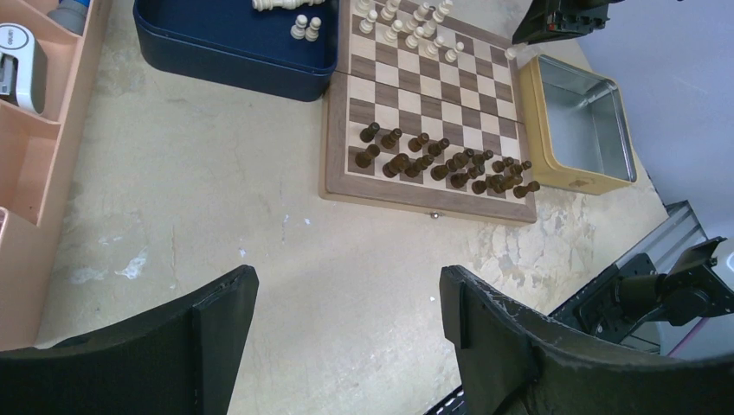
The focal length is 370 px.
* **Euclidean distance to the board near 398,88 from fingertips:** 34.7 cm
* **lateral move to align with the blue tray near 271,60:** Left: 8.9 cm
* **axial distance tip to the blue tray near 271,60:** 26.5 cm
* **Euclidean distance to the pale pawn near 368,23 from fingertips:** 39.1 cm
